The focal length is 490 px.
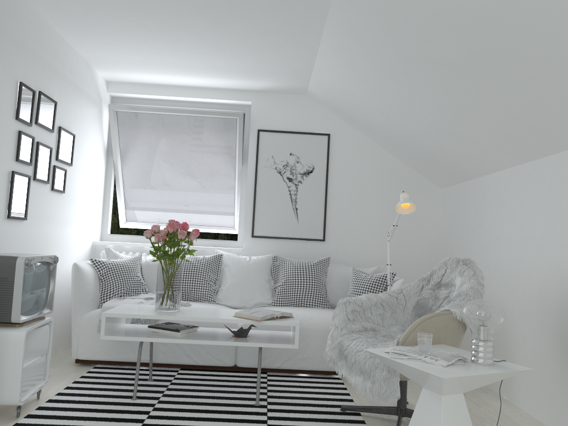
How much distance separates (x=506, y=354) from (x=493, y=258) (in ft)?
2.31

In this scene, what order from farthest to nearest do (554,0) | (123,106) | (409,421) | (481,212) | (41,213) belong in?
(123,106)
(481,212)
(41,213)
(409,421)
(554,0)

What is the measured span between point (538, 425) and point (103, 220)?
4.04 m

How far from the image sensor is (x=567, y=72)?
2274 millimetres

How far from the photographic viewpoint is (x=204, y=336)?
10.2ft

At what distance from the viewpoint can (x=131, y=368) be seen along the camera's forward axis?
12.0 ft

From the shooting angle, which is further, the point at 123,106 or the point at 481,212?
the point at 123,106

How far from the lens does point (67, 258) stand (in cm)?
411

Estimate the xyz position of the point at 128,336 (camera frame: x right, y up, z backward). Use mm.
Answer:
(-946, -753, -2990)

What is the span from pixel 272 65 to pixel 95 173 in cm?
197

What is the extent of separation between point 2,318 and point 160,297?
0.91m

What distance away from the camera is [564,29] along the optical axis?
206 centimetres

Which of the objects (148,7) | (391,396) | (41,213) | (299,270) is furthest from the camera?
(299,270)

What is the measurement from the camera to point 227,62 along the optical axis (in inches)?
163

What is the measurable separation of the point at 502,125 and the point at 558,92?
2.06 feet

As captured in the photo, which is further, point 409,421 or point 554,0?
point 409,421

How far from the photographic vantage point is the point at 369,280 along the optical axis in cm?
399

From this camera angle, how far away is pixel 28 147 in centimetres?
333

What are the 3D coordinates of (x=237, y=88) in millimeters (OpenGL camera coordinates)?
(-455, 1222, -4827)

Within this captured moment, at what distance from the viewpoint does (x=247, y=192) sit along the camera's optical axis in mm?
4842

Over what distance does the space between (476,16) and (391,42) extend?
29.1 inches

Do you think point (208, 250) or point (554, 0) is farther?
point (208, 250)

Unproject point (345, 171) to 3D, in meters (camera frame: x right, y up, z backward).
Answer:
(0.61, 0.42, -4.89)
